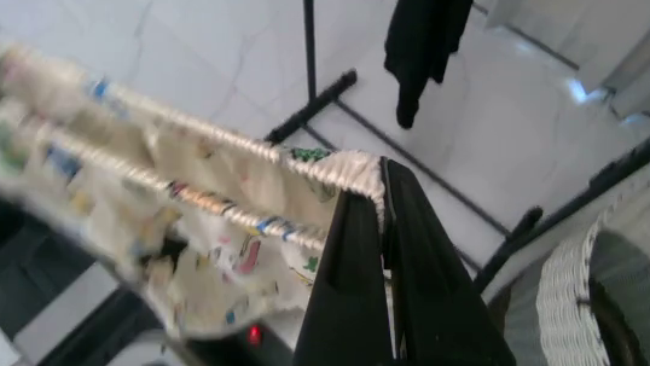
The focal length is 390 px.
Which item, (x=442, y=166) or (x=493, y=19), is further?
(x=493, y=19)

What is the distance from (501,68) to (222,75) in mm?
972

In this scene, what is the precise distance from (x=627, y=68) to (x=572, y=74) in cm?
18.0

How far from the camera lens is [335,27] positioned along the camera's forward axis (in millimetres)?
1440

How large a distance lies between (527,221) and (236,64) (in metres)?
1.056

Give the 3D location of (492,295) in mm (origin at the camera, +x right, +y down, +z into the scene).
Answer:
(440, 296, 1007)

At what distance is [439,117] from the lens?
1269 millimetres

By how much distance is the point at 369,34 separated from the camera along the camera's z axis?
1.427 m

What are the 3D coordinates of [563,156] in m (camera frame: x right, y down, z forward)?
(0.759, -0.085, 1.204)

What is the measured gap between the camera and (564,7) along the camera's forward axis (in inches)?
50.19

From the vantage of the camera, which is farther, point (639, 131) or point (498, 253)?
point (639, 131)

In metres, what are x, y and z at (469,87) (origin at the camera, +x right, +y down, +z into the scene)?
(0.496, -0.328, 1.322)

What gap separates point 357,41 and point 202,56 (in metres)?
0.545

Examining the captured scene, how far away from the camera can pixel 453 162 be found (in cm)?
119.4

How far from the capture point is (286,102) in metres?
1.292

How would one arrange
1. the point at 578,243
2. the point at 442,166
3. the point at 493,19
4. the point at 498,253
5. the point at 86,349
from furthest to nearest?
the point at 493,19 → the point at 442,166 → the point at 498,253 → the point at 578,243 → the point at 86,349

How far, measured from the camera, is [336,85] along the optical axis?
4.203 feet

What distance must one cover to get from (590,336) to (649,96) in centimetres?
100.4

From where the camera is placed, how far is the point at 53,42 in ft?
4.517

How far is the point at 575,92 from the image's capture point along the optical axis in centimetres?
130.9

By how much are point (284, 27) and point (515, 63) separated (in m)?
0.844

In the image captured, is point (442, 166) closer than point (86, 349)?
No

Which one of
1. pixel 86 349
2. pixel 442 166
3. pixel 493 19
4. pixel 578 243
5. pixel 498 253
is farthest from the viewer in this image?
pixel 493 19
